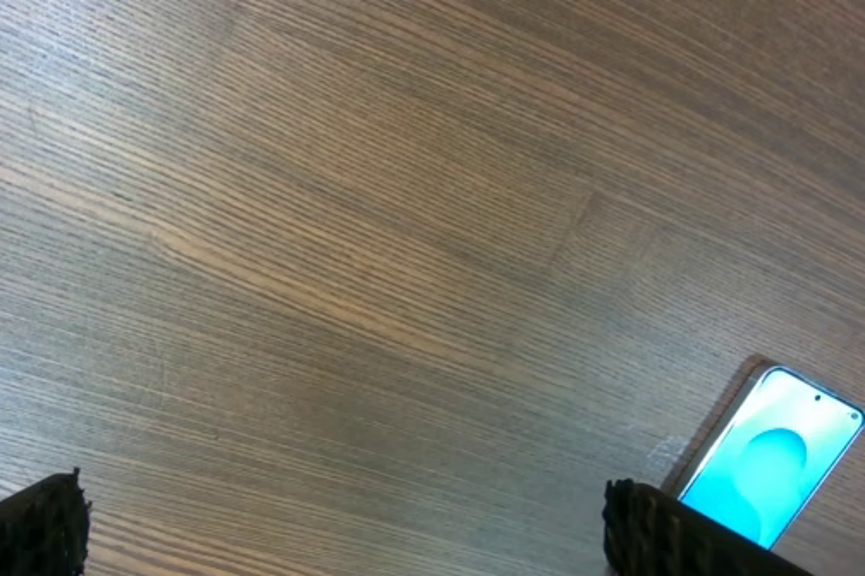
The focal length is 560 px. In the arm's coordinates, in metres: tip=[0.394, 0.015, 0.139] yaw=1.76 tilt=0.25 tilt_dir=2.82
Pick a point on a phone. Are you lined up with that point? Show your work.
Phone: pixel (790, 427)
Where the gripper would land: (311, 306)
Error right in the picture ≈ 0.243 m
Error up in the picture ≈ -0.067 m
Picture right, in the arm's axes = (cos(yaw), sin(yaw)) = (cos(1.76), sin(1.76)) = (-0.188, 0.982)
Picture up, in the arm's axes = (-sin(yaw), cos(yaw)) = (-0.982, -0.188)
Move = error right × picture right + error up × picture up = 0.243 × (-0.188, 0.982) + (-0.067) × (-0.982, -0.188) = (0.020, 0.251) m
New position = tip + move = (0.394, 0.015) + (0.020, 0.251) = (0.414, 0.266) m
Length of the move = √(0.020² + 0.251²) = 0.252 m
Lined up (within 0.02 m)? 0.252 ≥ 0.02, so no
